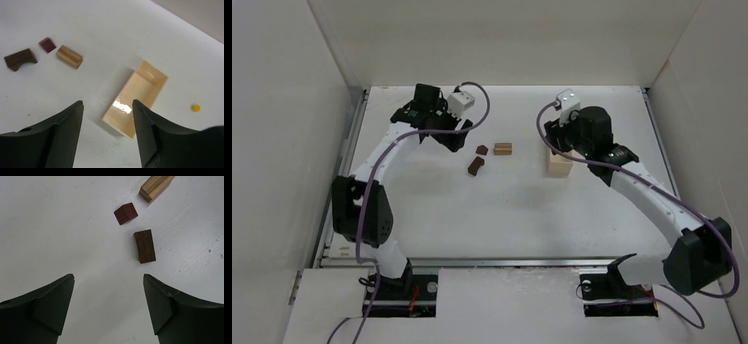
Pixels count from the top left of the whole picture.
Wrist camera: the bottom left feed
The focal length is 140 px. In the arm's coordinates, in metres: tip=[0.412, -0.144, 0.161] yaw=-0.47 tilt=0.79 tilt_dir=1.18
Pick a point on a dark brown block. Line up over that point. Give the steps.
Dark brown block: at (145, 245)
Spot straight below the gripper: (115, 262)
Offset right in the image: about 0.056 m
Offset up in the image: about 0.034 m
Image right, in the arm's axes = (cos(yaw), sin(yaw)) = (cos(-0.47), sin(-0.47)) = (0.892, -0.453)
Image up, in the arm's axes = (-sin(yaw), cos(yaw)) = (0.453, 0.892)
Move = offset right * image right + offset up * image up = 0.056 * (0.892, -0.453) + 0.034 * (0.453, 0.892) = (0.065, 0.005) m
Goal = tip + move = (0.412, -0.144) + (0.065, 0.005) = (0.477, -0.139) m
Length of the move = sqrt(0.065^2 + 0.005^2) = 0.065 m
Lined up to begin with (within 0.02 m)? 0.065 >= 0.02, so no
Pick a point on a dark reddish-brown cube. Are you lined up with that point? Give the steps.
Dark reddish-brown cube: at (125, 213)
Spot straight below the gripper: (115, 262)
Offset right in the image: about 0.021 m
Offset up in the image: about 0.094 m
Image right, in the arm's axes = (cos(yaw), sin(yaw)) = (cos(-0.47), sin(-0.47)) = (0.892, -0.453)
Image up, in the arm's axes = (-sin(yaw), cos(yaw)) = (0.453, 0.892)
Move = offset right * image right + offset up * image up = 0.021 * (0.892, -0.453) + 0.094 * (0.453, 0.892) = (0.061, 0.074) m
Goal = tip + move = (0.412, -0.144) + (0.061, 0.074) = (0.473, -0.070) m
Length of the move = sqrt(0.061^2 + 0.074^2) = 0.096 m
Lined up (within 0.02 m)? 0.096 >= 0.02, so no
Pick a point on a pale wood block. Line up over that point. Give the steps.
Pale wood block: at (156, 186)
Spot straight below the gripper: (115, 262)
Offset right in the image: about 0.073 m
Offset up in the image: about 0.135 m
Image right, in the arm's axes = (cos(yaw), sin(yaw)) = (cos(-0.47), sin(-0.47)) = (0.892, -0.453)
Image up, in the arm's axes = (-sin(yaw), cos(yaw)) = (0.453, 0.892)
Move = offset right * image right + offset up * image up = 0.073 * (0.892, -0.453) + 0.135 * (0.453, 0.892) = (0.126, 0.087) m
Goal = tip + move = (0.412, -0.144) + (0.126, 0.087) = (0.538, -0.057) m
Length of the move = sqrt(0.126^2 + 0.087^2) = 0.153 m
Lined up to begin with (within 0.02 m)? 0.153 >= 0.02, so no
